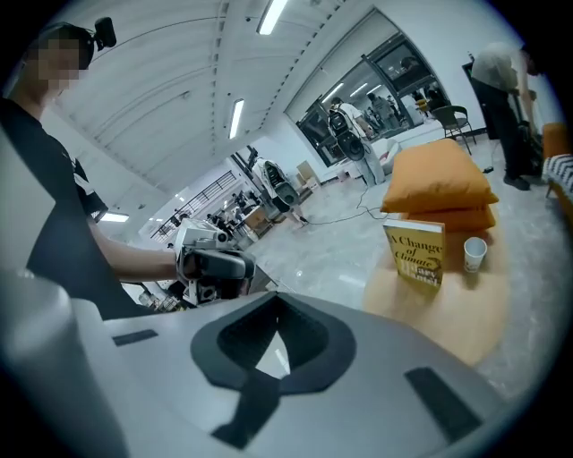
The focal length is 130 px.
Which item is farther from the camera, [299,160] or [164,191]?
[299,160]

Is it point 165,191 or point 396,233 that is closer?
point 396,233

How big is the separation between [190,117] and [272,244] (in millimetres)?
2758

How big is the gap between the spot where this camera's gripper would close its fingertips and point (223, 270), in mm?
110

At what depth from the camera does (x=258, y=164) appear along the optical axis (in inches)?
77.51

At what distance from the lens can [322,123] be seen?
2821 mm

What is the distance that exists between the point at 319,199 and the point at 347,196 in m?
0.956

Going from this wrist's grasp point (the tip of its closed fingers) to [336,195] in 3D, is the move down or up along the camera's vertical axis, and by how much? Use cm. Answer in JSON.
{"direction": "up", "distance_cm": 76.7}

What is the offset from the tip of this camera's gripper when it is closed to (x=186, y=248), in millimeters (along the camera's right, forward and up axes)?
(-162, 105, 20)

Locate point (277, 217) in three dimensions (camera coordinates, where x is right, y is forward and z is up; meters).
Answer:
(-0.112, 3.777, 0.339)

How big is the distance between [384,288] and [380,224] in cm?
111.0

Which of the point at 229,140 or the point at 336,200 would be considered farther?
the point at 229,140

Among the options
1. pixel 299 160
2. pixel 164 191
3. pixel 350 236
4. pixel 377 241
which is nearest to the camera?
pixel 377 241

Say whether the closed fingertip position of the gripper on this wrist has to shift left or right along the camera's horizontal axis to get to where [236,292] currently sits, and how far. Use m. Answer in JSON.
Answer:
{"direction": "left", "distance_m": 0.076}

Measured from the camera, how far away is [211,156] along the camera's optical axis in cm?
318.4

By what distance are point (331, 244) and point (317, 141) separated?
3183mm

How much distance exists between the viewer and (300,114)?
294.7 cm

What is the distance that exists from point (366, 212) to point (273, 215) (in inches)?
104.44

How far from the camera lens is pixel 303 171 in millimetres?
4011

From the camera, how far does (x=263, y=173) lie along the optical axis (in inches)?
77.54

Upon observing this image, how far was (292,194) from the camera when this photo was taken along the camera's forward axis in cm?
205.2

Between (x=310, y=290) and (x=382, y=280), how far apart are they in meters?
0.875

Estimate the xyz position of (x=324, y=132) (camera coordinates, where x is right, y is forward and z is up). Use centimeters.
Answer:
(110.4, 298.4, 252.0)

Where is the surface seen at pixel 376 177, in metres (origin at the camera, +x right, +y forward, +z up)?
(1.478, 1.789, 0.820)

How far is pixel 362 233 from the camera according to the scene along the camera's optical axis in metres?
1.326

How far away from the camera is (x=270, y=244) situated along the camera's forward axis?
2819mm

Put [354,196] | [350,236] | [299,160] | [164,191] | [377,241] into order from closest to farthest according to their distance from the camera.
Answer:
[377,241] → [350,236] → [354,196] → [164,191] → [299,160]
